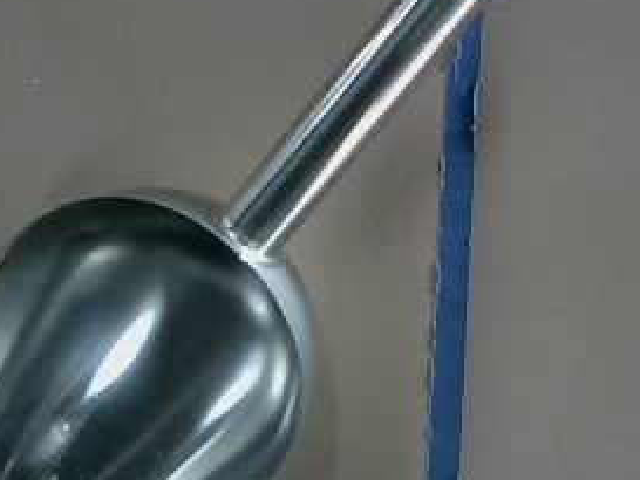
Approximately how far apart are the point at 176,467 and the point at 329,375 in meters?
0.051

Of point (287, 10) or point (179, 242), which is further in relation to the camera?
point (287, 10)

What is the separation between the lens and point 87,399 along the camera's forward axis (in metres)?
0.321

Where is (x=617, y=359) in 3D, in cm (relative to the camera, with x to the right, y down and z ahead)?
(8.8, 3.6, 31.9)

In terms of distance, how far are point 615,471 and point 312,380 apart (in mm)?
94

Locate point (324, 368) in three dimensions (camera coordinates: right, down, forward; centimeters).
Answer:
(0.2, 3.9, 33.8)

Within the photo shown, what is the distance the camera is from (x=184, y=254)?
30.5cm

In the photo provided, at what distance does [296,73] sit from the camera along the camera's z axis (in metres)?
0.330

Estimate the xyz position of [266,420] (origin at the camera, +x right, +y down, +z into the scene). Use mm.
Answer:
(-14, 50, 313)

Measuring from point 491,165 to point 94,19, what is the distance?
0.429ft

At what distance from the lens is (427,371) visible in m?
0.332

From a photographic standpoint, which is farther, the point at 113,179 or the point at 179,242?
the point at 113,179

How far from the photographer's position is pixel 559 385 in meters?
0.324

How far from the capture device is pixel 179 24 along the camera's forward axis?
33.5 centimetres

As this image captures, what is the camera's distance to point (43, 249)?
31.1cm

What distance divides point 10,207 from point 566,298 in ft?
0.575

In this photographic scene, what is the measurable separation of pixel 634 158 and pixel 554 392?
74mm

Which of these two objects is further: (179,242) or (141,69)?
(141,69)

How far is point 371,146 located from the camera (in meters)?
0.327

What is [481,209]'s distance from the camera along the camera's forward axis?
0.323 metres

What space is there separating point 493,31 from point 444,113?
1.13 inches
